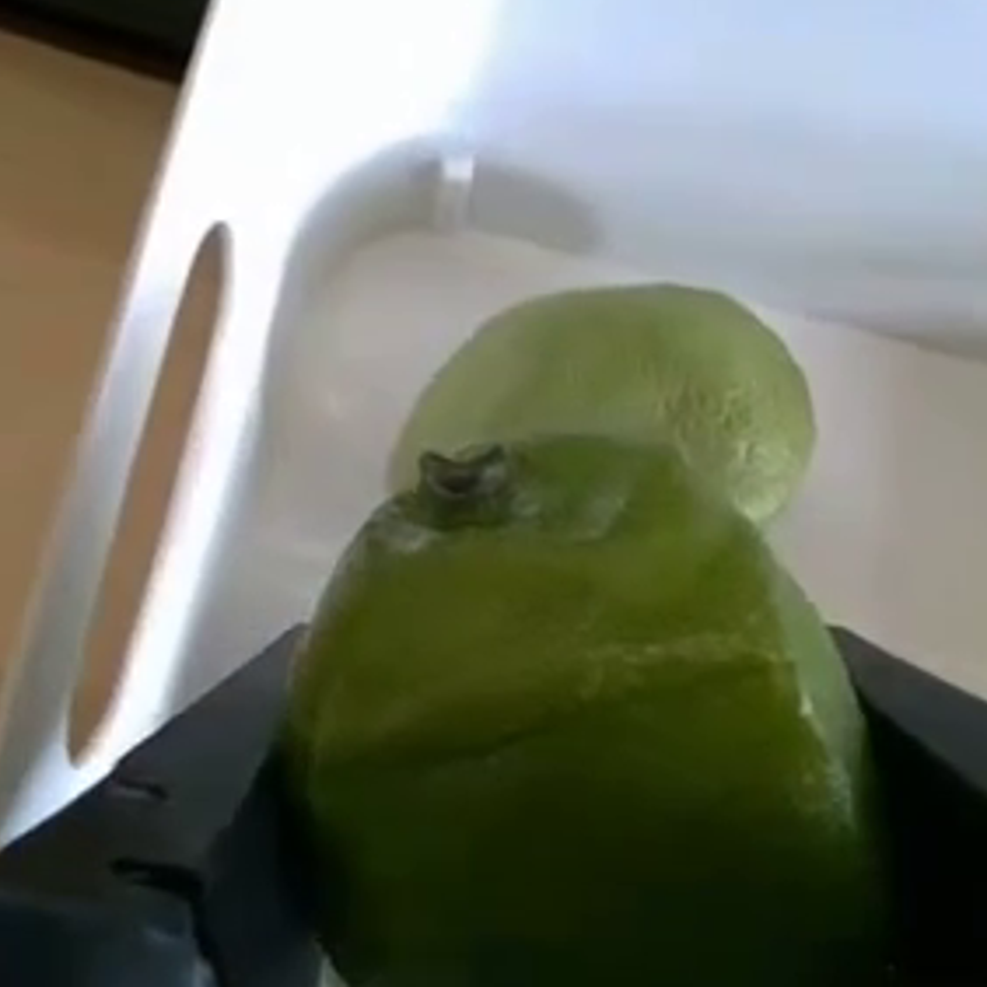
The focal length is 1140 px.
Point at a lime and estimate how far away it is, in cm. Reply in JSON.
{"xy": [575, 733], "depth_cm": 7.0}
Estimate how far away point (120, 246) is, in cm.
18.5
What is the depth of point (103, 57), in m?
0.189
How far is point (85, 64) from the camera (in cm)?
19.0
